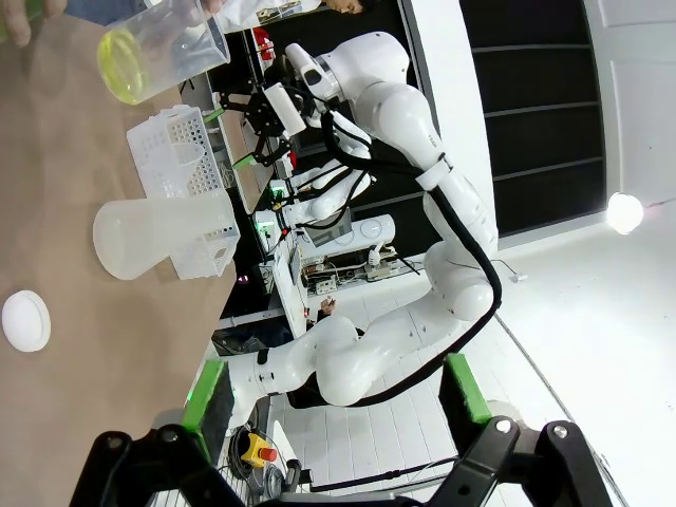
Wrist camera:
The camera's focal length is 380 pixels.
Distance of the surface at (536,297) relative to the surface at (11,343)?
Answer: approximately 4.35 meters
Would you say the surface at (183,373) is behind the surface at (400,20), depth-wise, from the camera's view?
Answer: no
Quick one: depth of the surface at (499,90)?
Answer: approximately 4.07 meters
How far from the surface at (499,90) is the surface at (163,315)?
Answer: approximately 4.73 meters
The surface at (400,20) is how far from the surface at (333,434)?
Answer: approximately 4.48 meters
